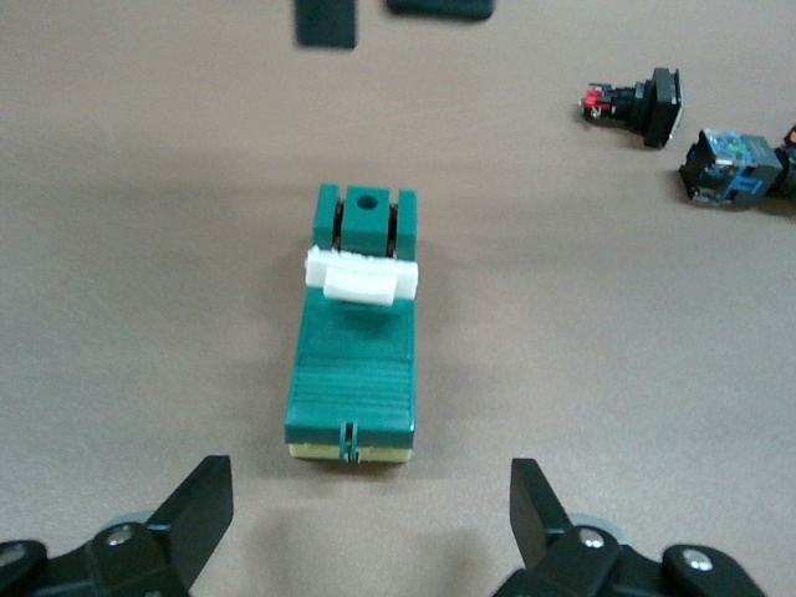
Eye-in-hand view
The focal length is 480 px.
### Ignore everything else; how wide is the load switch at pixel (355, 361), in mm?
That'd be about 43 mm.

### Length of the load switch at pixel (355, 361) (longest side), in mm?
I'd say 110 mm.

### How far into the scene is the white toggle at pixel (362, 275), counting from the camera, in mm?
It's 173 mm away.

